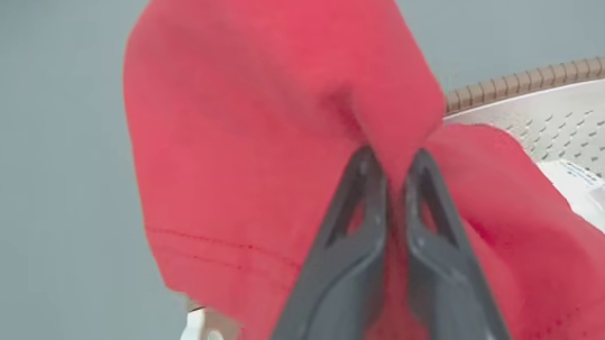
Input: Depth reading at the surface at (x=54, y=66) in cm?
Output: about 49.8 centimeters
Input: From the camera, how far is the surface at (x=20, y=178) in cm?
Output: about 47.3 centimeters
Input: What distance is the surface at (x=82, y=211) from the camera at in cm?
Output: about 45.8 centimeters
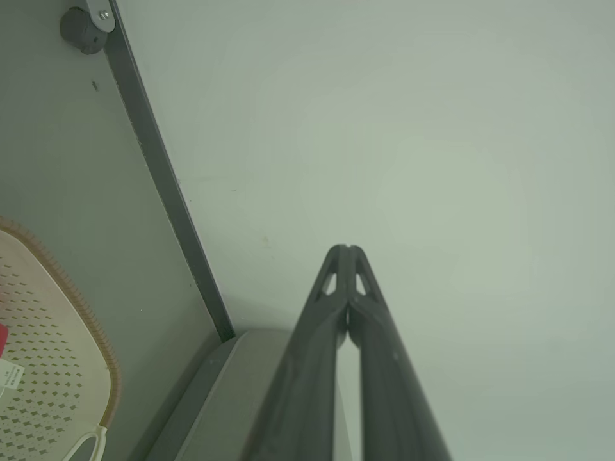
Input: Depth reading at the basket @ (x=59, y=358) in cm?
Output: about 41.5 centimeters
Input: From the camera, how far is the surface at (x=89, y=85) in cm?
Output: about 57.3 centimeters
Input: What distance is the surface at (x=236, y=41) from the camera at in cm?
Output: about 55.9 centimeters
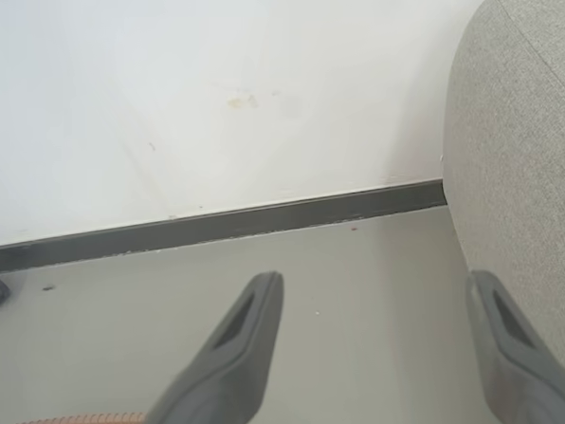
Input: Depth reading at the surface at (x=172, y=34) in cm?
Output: about 56.1 centimeters
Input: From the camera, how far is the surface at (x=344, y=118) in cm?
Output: about 60.1 centimeters
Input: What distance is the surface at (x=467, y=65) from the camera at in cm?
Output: about 42.7 centimeters
